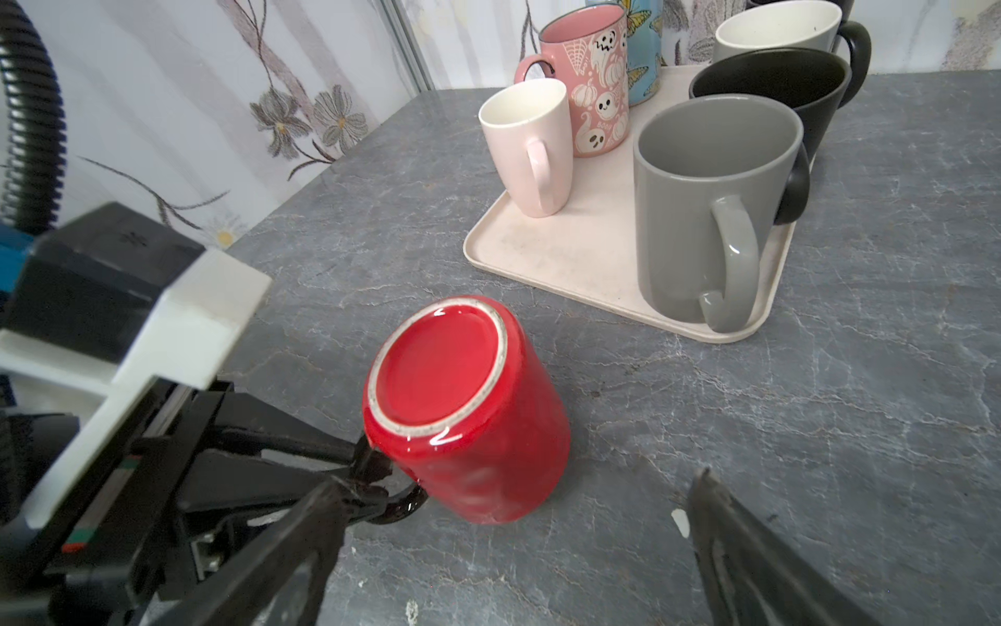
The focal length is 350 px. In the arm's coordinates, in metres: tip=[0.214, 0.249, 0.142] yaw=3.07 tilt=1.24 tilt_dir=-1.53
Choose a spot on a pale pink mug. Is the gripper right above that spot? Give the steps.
Pale pink mug: at (537, 175)
Spot straight below the gripper: (587, 577)
Error right in the picture ≈ 0.008 m, ignoring height (the point only appears left of the landing spot because of the viewpoint)
Error up in the picture ≈ 0.243 m
Picture right, in the arm's axes = (cos(yaw), sin(yaw)) = (cos(3.07), sin(3.07)) = (-0.997, 0.072)
Picture up, in the arm's axes = (-sin(yaw), cos(yaw)) = (-0.072, -0.997)
Move = error right × picture right + error up × picture up = 0.008 × (-0.997, 0.072) + 0.243 × (-0.072, -0.997) = (-0.025, -0.242) m
Target = tip + move = (0.214, 0.249) + (-0.025, -0.242) = (0.189, 0.007) m
Length of the move = √((-0.025)² + (-0.242)²) = 0.243 m
Lined up (within 0.02 m)? 0.243 ≥ 0.02, so no
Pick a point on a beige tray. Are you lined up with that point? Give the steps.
Beige tray: at (568, 253)
Spot straight below the gripper: (587, 577)
Error right in the picture ≈ 0.018 m, ignoring height (the point only appears left of the landing spot because of the viewpoint)
Error up in the picture ≈ 0.231 m
Picture right, in the arm's axes = (cos(yaw), sin(yaw)) = (cos(3.07), sin(3.07)) = (-0.997, 0.072)
Picture up, in the arm's axes = (-sin(yaw), cos(yaw)) = (-0.072, -0.997)
Move = error right × picture right + error up × picture up = 0.018 × (-0.997, 0.072) + 0.231 × (-0.072, -0.997) = (-0.035, -0.229) m
Target = tip + move = (0.214, 0.249) + (-0.035, -0.229) = (0.179, 0.020) m
Length of the move = √((-0.035)² + (-0.229)²) = 0.232 m
Lined up (within 0.02 m)? 0.232 ≥ 0.02, so no
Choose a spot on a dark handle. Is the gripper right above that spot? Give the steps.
Dark handle: at (794, 205)
Spot straight below the gripper: (587, 577)
Error right in the picture ≈ 0.154 m
Error up in the picture ≈ 0.152 m
Picture right, in the arm's axes = (cos(yaw), sin(yaw)) = (cos(3.07), sin(3.07)) = (-0.997, 0.072)
Picture up, in the arm's axes = (-sin(yaw), cos(yaw)) = (-0.072, -0.997)
Move = error right × picture right + error up × picture up = 0.154 × (-0.997, 0.072) + 0.152 × (-0.072, -0.997) = (-0.164, -0.140) m
Target = tip + move = (0.214, 0.249) + (-0.164, -0.140) = (0.050, 0.109) m
Length of the move = √((-0.164)² + (-0.140)²) = 0.216 m
Lined up (within 0.02 m)? 0.216 ≥ 0.02, so no
